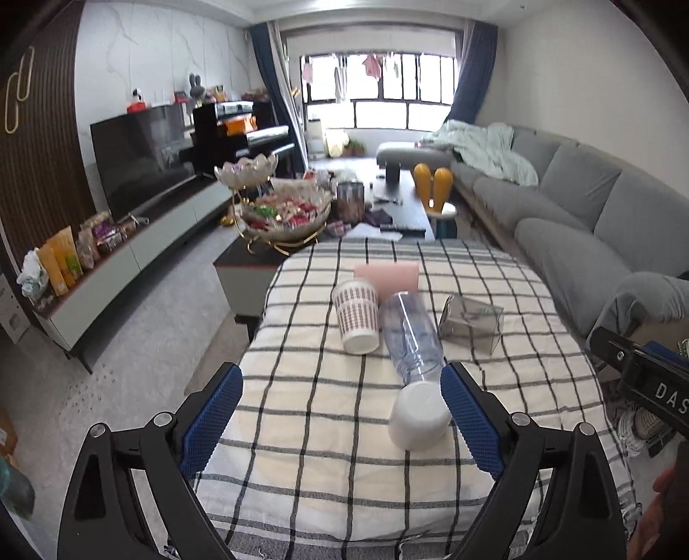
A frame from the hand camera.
Is the desk at (327, 452) nearer than 50 centimetres to the camera or not? Answer yes or no. yes
how far between the white cup at (419, 417) and the desk at (327, 452)
Round it. Say it as you would aloud. eleven centimetres
How big is the depth gap between the spot at pixel (271, 214) and the spot at pixel (402, 299)? Round it. Say it as you would aloud. thirty-nine centimetres
